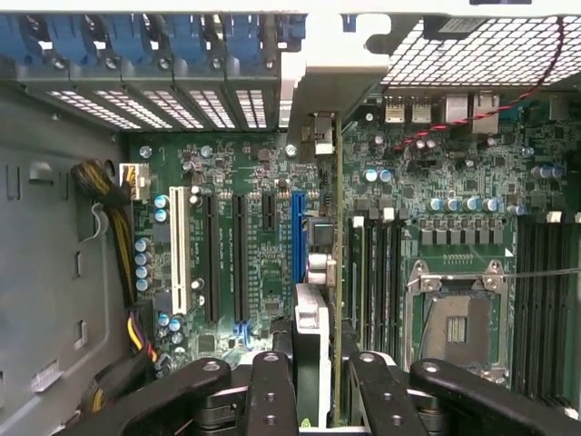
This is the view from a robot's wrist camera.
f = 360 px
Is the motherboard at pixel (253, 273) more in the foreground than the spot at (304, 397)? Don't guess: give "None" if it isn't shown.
No
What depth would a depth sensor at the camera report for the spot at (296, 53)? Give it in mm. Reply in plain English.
It's 139 mm away.
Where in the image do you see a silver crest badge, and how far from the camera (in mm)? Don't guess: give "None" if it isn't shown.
None
